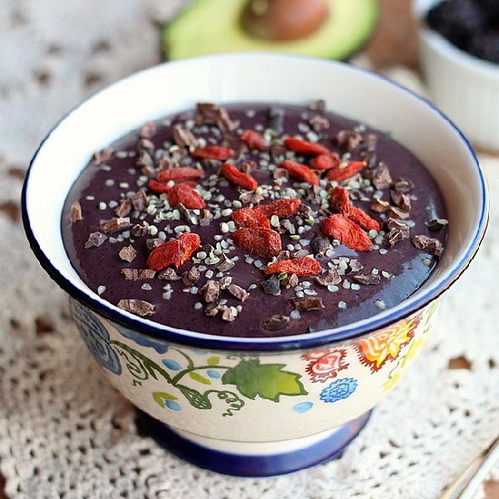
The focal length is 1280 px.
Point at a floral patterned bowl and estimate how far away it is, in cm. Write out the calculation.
Position in the image: (255, 373)
Edges: (255, 53), (255, 474)
Span in the image = 474 - 53 = 421 px
True span ~ 13.4 cm
Depth = focal length * true span / span in the image = 1280 * 13.4 / 421 = 40.7 cm
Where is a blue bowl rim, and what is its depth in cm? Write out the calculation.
Position in the image: (257, 343)
Edges: (43, 267), (478, 245)
Span in the image = sqrt((478 - 43)**2 + (267 - 245)**2) = 436 px
True span ~ 12.5 cm
Depth = focal length * true span / span in the image = 1280 * 12.5 / 436 = 36.7 cm
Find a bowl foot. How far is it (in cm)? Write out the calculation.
Position in the image: (253, 453)
Edges: (139, 427), (344, 449)
Span in the image = sqrt((344 - 139)**2 + (449 - 427)**2) = 206 px
True span ~ 7.0 cm
Depth = focal length * true span / span in the image = 1280 * 7.0 / 206 = 43.5 cm
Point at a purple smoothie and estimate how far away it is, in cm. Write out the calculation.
Position in the image: (224, 198)
Edges: (63, 220), (445, 225)
Span in the image = sqrt((445 - 63)**2 + (225 - 220)**2) = 382 px
True span ~ 12.4 cm
Depth = focal length * true span / span in the image = 1280 * 12.4 / 382 = 41.5 cm
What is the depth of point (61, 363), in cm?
46.8
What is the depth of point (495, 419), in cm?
44.7
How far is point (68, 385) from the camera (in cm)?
46.0
